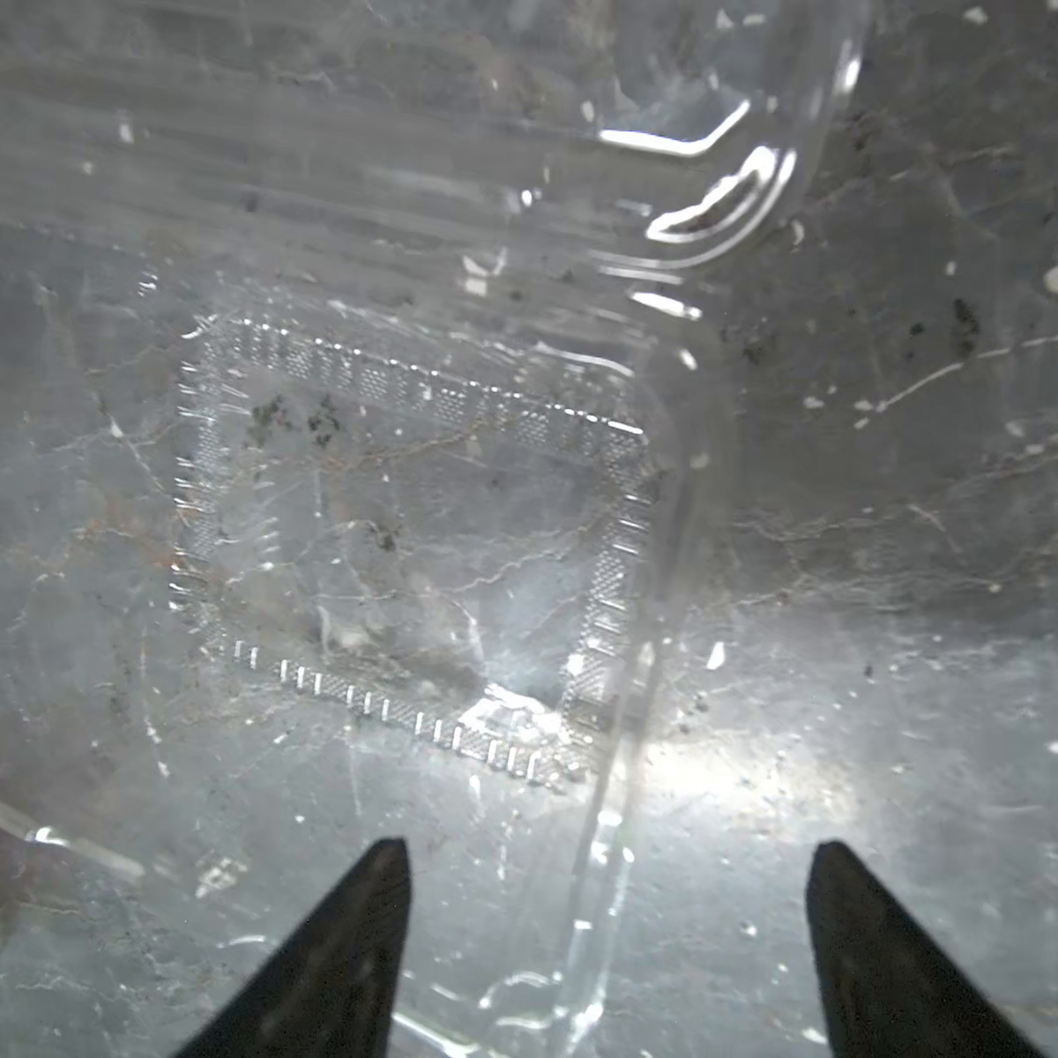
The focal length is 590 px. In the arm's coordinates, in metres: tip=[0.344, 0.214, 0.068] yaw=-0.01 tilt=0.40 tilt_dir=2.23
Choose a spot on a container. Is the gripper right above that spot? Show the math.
Container: pixel (309, 391)
Going straight down, the gripper lands at: (678, 707)
Error right in the picture ≈ -0.102 m
Error up in the picture ≈ 0.074 m
Picture right, in the arm's axes = (cos(yaw), sin(yaw)) = (cos(-0.01), sin(-0.01)) = (1.000, -0.010)
Picture up, in the arm's axes = (-sin(yaw), cos(yaw)) = (0.010, 1.000)
Move = error right × picture right + error up × picture up = -0.102 × (1.000, -0.010) + 0.074 × (0.010, 1.000) = (-0.101, 0.075) m
New position = tip + move = (0.344, 0.214) + (-0.101, 0.075) = (0.243, 0.289) m
Length of the move = √((-0.101)² + 0.075²) = 0.126 m
Lined up (within 0.02 m)? 0.126 ≥ 0.02, so no
